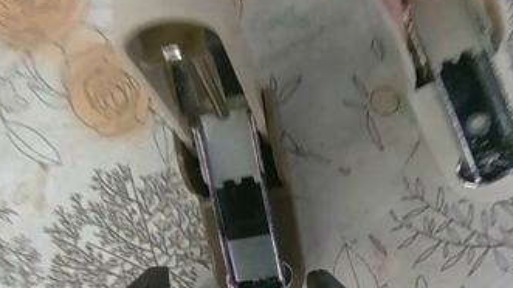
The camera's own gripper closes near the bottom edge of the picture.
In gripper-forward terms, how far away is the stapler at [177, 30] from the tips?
1.6 centimeters
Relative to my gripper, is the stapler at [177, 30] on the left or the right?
left
